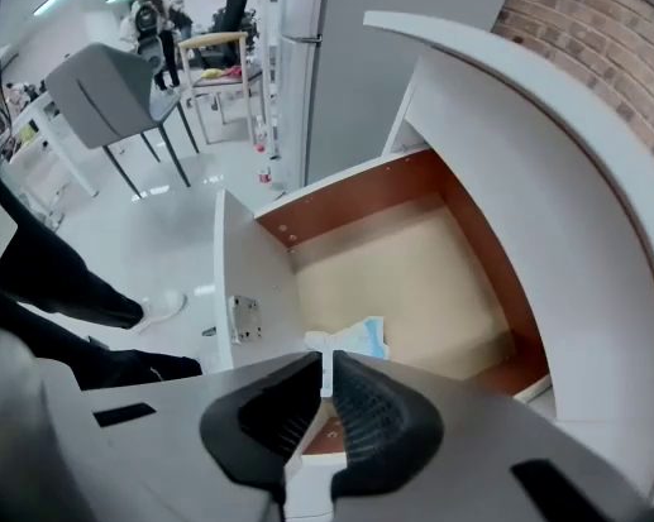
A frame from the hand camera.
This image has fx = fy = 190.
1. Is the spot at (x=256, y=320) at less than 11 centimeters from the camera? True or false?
False.
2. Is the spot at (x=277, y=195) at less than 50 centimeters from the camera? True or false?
False.
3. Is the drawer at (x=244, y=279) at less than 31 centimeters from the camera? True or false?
True.
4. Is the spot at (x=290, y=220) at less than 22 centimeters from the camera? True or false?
False.
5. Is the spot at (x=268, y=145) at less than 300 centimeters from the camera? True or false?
True.
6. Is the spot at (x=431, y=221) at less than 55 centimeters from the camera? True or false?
True.
